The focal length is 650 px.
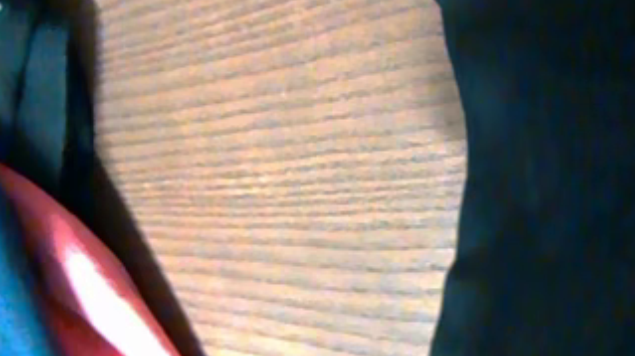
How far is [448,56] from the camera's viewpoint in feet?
0.43

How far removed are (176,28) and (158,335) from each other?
0.10 meters

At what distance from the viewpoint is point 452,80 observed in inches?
5.20

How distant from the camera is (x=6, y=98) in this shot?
19.7 centimetres

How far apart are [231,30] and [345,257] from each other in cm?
6.4

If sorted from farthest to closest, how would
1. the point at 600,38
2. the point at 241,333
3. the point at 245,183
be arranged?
the point at 241,333 > the point at 245,183 > the point at 600,38

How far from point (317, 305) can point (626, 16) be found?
112mm

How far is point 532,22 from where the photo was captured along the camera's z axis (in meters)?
0.11

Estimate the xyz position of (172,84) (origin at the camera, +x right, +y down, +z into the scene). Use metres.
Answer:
(-0.039, -0.026, 0.191)

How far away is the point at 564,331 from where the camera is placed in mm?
119

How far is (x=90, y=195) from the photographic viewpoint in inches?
9.27

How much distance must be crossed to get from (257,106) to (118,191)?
0.244 feet

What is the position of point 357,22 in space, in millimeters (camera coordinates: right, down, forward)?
(9, -34, 144)

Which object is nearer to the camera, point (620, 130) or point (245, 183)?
point (620, 130)

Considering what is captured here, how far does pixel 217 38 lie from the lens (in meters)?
0.17

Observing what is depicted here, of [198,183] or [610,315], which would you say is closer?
[610,315]

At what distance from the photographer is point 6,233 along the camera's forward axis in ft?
0.65

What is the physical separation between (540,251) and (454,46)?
4.4cm

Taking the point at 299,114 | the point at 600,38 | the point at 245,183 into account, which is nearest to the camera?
the point at 600,38

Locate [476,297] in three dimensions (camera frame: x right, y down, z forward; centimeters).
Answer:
(3.4, 2.6, 13.5)

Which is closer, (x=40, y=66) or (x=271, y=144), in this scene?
(x=271, y=144)

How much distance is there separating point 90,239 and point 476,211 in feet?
0.43

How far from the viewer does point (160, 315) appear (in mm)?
232
